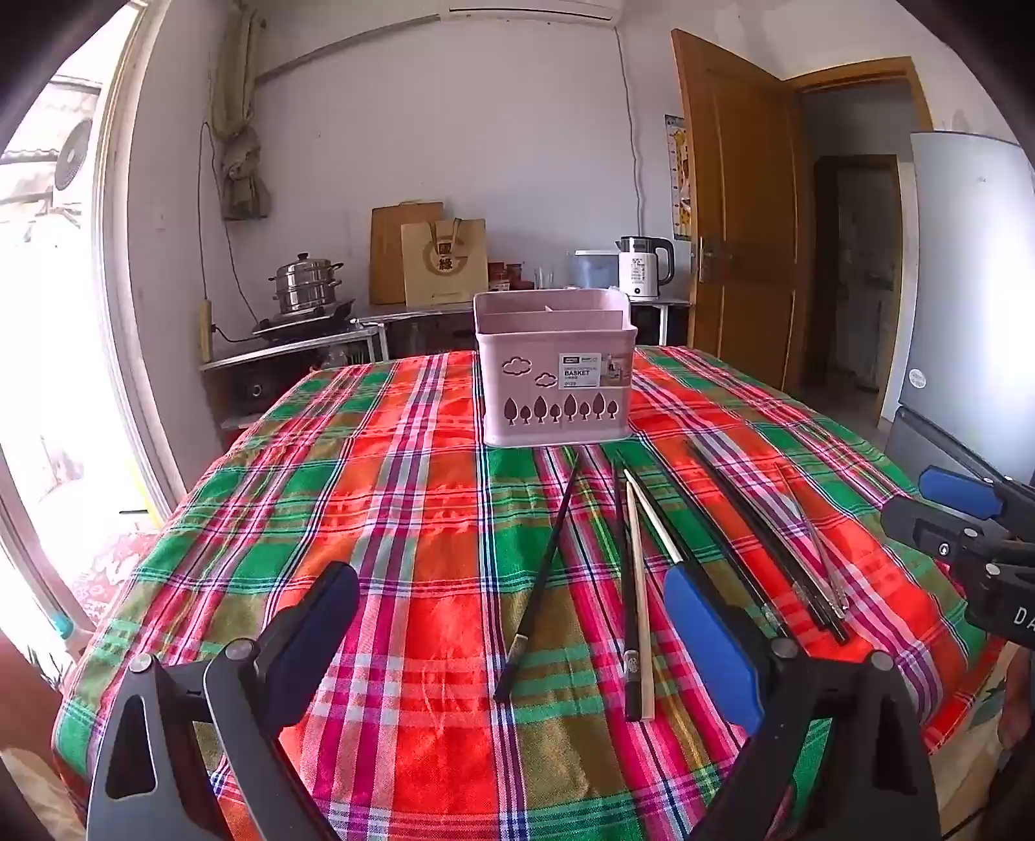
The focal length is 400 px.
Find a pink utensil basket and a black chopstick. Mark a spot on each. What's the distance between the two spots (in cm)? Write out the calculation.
Pink utensil basket: at (555, 351), depth ≈ 34.2 cm
Black chopstick: at (519, 646), depth ≈ 18.1 cm
Difference across the image ≈ 18.8 cm
Depth difference = 34.2 − 18.1 = 16.1 cm
Distance = √(difference across the image² + depth difference²) = √(18.8² + 16.1²) = 24.8 cm
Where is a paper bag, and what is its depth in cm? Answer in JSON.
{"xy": [444, 255], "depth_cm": 130.0}
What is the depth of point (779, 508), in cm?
26.6
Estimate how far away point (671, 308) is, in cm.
134.8
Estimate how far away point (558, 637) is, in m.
0.19
